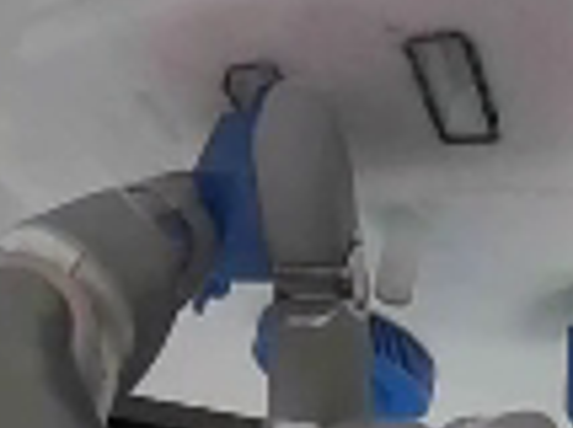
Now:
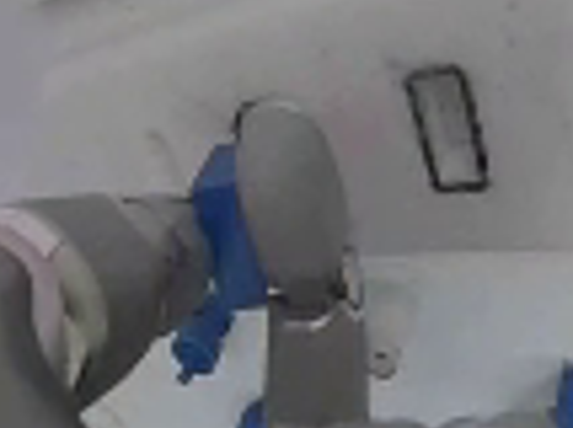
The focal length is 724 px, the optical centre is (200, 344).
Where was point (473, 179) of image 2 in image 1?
[482, 132]
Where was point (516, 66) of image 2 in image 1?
[527, 31]
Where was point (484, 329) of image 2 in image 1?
[502, 249]
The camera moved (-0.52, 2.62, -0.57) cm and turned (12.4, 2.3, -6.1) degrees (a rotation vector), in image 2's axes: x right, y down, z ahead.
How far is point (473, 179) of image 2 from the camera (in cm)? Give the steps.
Same point in image 1: (482, 132)
Lens distortion: too large to triangulate
Depth ≈ 12.6 cm
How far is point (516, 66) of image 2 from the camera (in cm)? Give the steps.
Same point in image 1: (527, 31)
Lens distortion: too large to triangulate
Depth ≈ 10.8 cm
